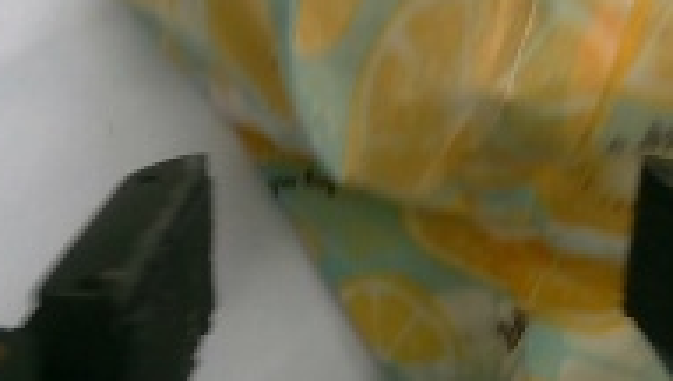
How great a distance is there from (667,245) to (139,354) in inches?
2.37

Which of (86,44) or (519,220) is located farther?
(86,44)

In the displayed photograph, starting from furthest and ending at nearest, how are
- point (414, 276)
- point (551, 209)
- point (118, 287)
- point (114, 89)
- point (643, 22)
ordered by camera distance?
point (114, 89) > point (414, 276) > point (551, 209) > point (643, 22) > point (118, 287)

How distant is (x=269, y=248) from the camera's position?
0.579 ft

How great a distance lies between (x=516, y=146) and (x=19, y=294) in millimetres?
113

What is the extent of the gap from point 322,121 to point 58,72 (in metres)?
0.10

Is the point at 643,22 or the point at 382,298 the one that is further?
the point at 382,298

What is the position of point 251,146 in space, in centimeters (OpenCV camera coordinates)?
(-2.0, -1.1, 18.6)

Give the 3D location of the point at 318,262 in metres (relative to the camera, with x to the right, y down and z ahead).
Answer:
(-0.004, 0.016, 0.170)

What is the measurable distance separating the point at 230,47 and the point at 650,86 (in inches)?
3.19

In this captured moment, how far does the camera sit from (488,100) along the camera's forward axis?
111 mm

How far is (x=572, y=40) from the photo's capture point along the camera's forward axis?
11.0 centimetres

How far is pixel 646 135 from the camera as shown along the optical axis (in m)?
0.11

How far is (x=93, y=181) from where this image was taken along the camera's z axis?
0.598 ft

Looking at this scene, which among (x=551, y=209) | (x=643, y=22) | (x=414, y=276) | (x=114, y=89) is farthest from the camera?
(x=114, y=89)

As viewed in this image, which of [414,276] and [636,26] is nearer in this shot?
[636,26]

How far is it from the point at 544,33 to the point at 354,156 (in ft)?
0.11

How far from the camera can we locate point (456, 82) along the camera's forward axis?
113 mm

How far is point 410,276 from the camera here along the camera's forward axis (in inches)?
6.26

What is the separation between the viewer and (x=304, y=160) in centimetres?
18.1

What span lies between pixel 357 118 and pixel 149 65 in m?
0.10

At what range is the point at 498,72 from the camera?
0.365ft

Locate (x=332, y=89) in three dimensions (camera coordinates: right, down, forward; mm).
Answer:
(0, -17, 126)
